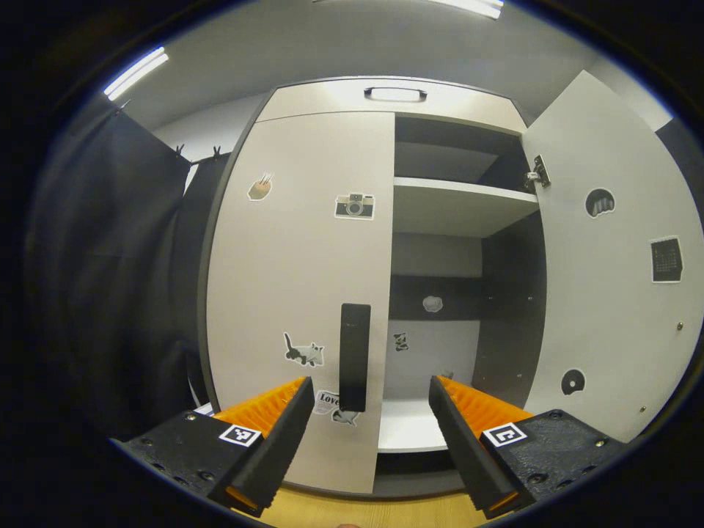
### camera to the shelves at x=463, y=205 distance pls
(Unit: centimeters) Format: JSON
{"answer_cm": 34.8}

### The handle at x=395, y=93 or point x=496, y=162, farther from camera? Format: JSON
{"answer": "point x=496, y=162"}

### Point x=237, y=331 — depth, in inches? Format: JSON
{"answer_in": 11.0}

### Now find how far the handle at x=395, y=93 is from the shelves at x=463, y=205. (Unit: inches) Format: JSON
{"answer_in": 10.8}

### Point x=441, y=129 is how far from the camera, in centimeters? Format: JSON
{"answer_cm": 34.1}

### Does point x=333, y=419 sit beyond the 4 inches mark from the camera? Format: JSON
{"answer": true}

